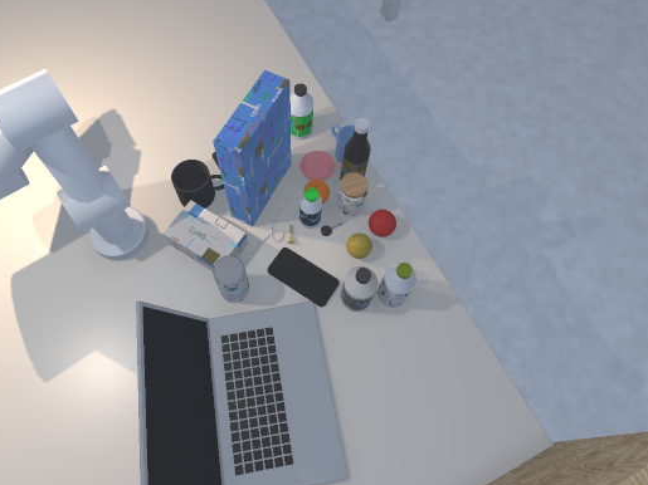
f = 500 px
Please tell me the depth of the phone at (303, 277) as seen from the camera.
Roughly 115.3 cm.
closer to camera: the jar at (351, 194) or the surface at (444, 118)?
The jar at (351, 194).
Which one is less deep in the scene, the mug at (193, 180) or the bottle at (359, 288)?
The bottle.
